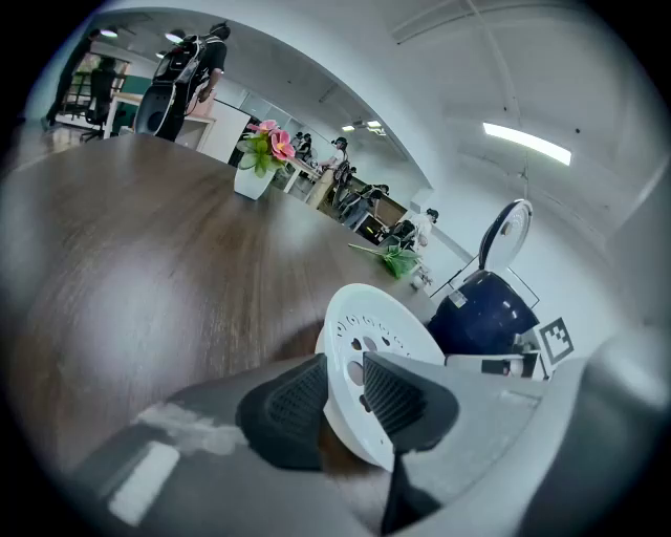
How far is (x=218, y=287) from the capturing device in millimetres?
120

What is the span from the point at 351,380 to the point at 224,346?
0.390 feet

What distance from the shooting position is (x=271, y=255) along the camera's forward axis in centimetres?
20.0

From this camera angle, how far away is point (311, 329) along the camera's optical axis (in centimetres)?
15.7

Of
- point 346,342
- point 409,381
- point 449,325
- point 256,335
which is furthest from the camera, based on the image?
point 449,325

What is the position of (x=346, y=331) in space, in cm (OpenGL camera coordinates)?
(0.7, -6.8, -18.0)

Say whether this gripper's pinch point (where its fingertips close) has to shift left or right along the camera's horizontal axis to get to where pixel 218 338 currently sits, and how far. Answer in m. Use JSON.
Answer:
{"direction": "left", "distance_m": 0.096}

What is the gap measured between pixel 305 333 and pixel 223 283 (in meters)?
0.091

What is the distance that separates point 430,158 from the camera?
8.015 ft

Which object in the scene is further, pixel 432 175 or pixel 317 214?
pixel 432 175

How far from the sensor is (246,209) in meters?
0.240

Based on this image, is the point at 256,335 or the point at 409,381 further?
the point at 256,335

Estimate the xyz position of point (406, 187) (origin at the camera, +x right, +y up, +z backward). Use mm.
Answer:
(1714, 2278, -3650)

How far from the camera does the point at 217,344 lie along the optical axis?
3.53 inches

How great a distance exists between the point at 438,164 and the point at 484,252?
3511 millimetres

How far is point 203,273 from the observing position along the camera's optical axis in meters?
0.119

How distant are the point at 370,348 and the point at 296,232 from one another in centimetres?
24.2

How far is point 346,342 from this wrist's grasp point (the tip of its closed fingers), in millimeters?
64

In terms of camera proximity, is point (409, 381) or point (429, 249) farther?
point (429, 249)

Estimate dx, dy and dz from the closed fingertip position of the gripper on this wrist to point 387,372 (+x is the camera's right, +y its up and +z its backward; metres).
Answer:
(0.018, -0.001, 0.032)

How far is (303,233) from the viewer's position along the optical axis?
31.6 centimetres

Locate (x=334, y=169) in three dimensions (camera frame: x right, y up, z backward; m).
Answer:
(-0.091, 1.778, -2.387)

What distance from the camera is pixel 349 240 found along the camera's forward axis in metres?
0.484

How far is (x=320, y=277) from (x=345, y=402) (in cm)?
17.6

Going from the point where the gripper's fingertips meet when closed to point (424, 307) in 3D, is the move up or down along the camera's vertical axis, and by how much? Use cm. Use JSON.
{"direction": "down", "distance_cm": 6.0}

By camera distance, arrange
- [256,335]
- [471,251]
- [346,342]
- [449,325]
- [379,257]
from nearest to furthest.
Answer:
[256,335] → [346,342] → [449,325] → [379,257] → [471,251]

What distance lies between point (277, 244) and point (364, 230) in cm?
338.0
